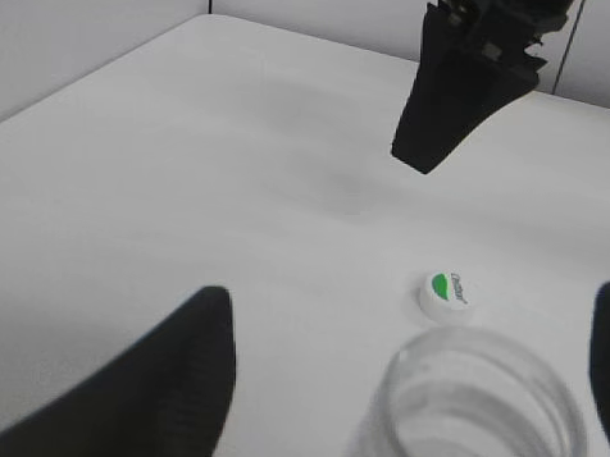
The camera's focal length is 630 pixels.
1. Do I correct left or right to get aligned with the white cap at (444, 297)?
Right
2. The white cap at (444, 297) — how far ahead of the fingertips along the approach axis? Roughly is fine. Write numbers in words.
Eight inches
